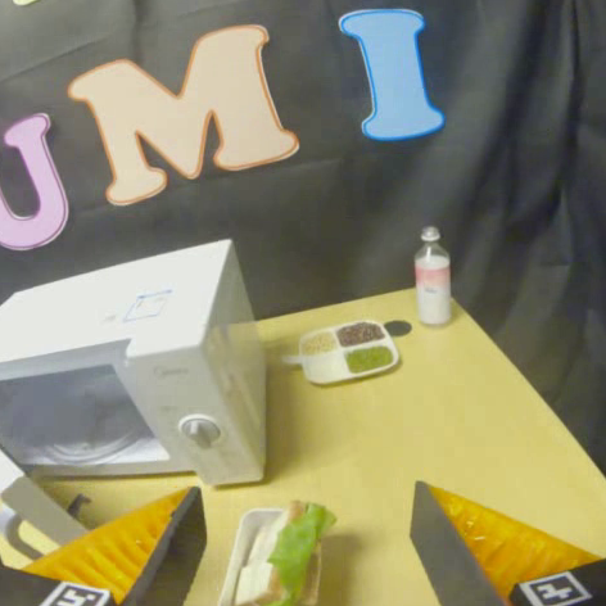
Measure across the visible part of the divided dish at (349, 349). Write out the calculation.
Actual span ≈ 16.5 cm
Edge pixels: (296, 363), (394, 342)
Span in the image = sqrt((394 - 296)^2 + (363 - 342)^2) = 100 px
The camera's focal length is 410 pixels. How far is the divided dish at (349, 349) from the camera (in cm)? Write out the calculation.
Distance from the camera = focal length * actual span / span in the image = 410 * 16.5 / 100 = 67.7 cm
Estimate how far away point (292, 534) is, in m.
0.286
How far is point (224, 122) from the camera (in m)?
0.640
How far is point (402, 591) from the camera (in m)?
0.307
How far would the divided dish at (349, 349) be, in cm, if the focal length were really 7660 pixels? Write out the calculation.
Distance from the camera = focal length * actual span / span in the image = 7660 * 16.5 / 100 = 1263.9 cm
